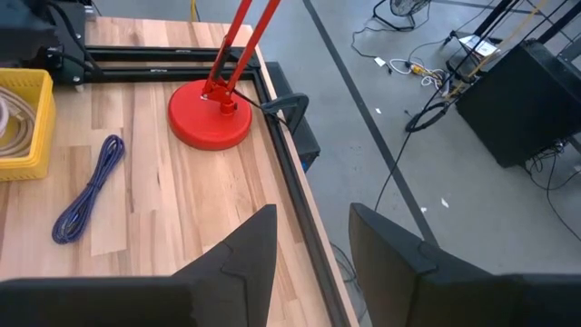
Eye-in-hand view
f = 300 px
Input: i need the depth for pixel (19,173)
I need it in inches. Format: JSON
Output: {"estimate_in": 15.1}
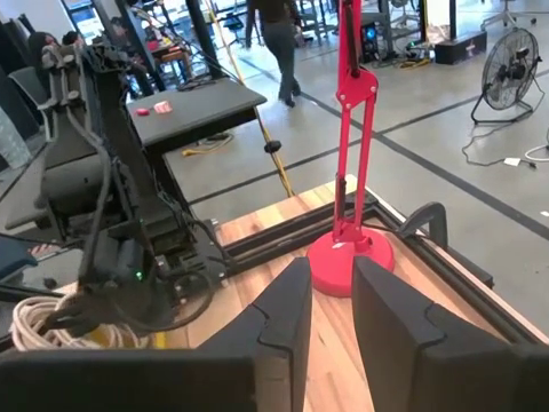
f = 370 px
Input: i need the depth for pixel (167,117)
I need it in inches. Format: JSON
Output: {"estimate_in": 46.7}
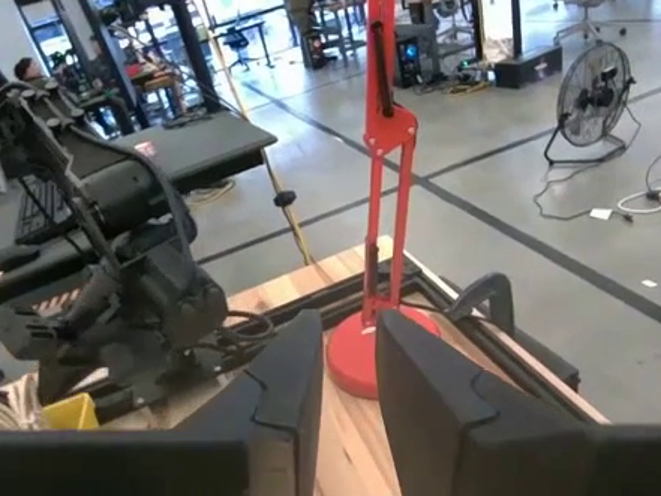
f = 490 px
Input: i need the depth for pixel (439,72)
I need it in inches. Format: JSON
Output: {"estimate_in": 195.1}
